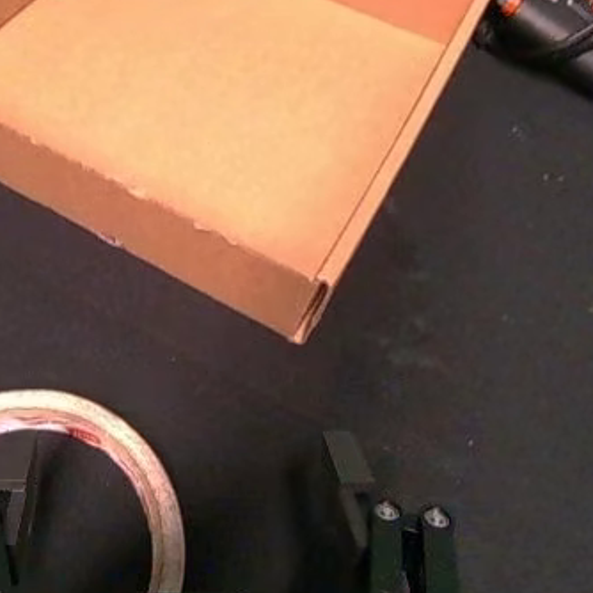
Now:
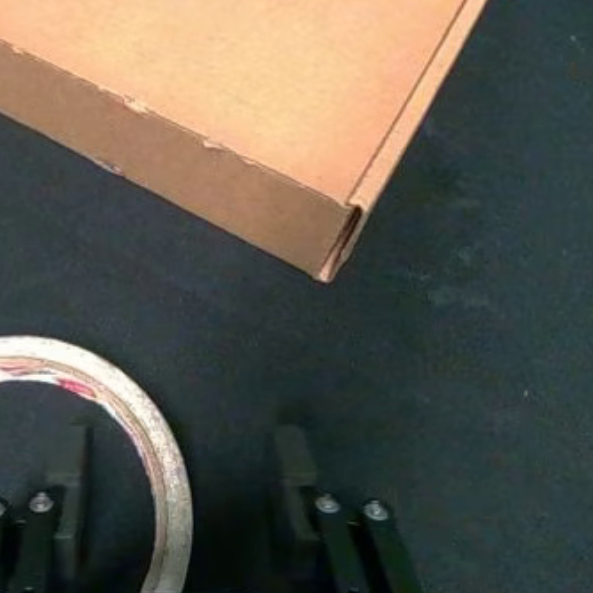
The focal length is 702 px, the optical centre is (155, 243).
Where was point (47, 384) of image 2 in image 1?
[58, 432]
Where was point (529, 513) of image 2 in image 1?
[473, 546]
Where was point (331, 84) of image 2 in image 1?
[304, 168]
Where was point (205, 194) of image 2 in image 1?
[195, 267]
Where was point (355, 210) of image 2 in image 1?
[323, 285]
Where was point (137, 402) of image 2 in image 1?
[137, 448]
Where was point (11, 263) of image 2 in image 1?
[26, 325]
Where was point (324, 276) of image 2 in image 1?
[297, 338]
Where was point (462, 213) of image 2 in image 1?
[417, 284]
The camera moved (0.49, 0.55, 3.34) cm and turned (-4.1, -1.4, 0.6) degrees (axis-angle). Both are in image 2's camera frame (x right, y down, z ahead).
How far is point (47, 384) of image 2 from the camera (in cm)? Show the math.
Same point in image 1: (58, 432)
Lens distortion: small
With the camera's turn undone = (58, 432) rotated by (4.1, 1.4, -0.6) degrees = (79, 379)
Parallax in x = 79 - 47 = 32 px
Pixels from centre = 79 - 155 = -76 px
Depth = (focal length * move right - pixels from centre * move ahead) / parallax = (702 * 0.49 - (-76) * 3.34) / 32 = (343.98 - (-253.84)) / 32 = 597.82 / 32 = 18.7 cm
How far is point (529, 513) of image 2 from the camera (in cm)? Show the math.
Same point in image 1: (473, 546)
Lens distortion: small
With the camera's turn undone = (473, 546) rotated by (4.1, 1.4, -0.6) degrees = (488, 488)
Parallax in x = 488 - 529 = -41 px
Pixels from centre = 488 - 155 = 333 px
Depth = (focal length * move right - pixels from centre * move ahead) / parallax = (702 * 0.49 - 333 * 3.34) / (-41) = (343.98 - 1112.22) / (-41) = -768.24 / (-41) = 18.7 cm
